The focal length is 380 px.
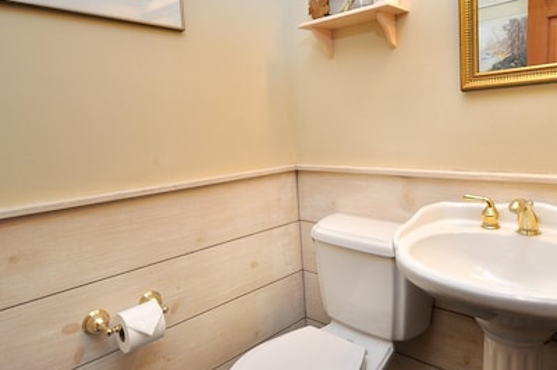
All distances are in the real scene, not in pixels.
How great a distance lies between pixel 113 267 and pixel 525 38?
4.56 feet

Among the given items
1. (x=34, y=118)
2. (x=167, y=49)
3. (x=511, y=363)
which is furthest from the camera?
(x=167, y=49)

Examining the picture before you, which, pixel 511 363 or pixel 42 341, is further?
pixel 42 341

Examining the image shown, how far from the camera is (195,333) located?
1459mm

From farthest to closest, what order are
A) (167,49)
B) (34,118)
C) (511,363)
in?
(167,49) > (34,118) > (511,363)

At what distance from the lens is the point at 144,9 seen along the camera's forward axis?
4.20ft

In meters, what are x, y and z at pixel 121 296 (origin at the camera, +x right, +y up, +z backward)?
(-0.46, -0.34, -1.30)

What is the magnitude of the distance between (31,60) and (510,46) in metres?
1.31

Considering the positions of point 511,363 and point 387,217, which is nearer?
point 511,363

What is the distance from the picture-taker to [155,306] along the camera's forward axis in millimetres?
1275

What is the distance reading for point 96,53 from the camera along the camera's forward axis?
1.22m

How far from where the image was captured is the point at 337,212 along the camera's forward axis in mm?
1562

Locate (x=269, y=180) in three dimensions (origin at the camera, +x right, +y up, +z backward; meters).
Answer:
(-0.02, 0.02, -1.62)

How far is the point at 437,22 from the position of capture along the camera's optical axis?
1152 millimetres

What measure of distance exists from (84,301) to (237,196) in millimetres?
573

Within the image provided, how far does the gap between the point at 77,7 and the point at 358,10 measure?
82 cm

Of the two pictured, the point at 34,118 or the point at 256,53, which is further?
the point at 256,53

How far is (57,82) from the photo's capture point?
1.17 meters

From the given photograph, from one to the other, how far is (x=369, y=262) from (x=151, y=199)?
2.43 ft

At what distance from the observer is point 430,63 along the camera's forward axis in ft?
3.91

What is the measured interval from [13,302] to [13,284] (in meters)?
0.05

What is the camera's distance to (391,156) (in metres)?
1.36

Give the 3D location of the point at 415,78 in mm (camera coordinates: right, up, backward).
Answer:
(475, 367, -1245)
